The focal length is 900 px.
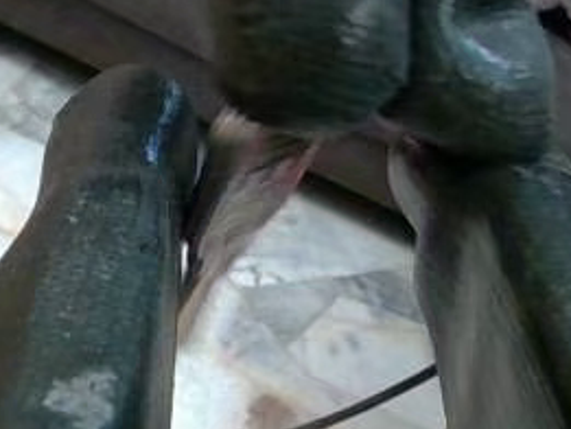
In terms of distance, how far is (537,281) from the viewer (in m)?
0.067

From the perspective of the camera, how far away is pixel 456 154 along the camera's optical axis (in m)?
0.080

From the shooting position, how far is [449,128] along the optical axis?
0.076 m

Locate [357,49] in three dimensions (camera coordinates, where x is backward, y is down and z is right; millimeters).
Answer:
(-66, -12, 5)

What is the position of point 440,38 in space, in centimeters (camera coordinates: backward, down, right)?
(-7.2, -1.4, 1.3)

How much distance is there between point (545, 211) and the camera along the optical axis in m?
0.072

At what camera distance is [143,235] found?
71 millimetres

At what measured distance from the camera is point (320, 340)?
137.7cm

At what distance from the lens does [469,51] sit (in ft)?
0.239

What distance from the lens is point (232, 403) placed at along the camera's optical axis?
1.199 metres

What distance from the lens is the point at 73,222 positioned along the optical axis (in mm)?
69

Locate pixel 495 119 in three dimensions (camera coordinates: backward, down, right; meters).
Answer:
(-0.076, -0.008, 0.018)
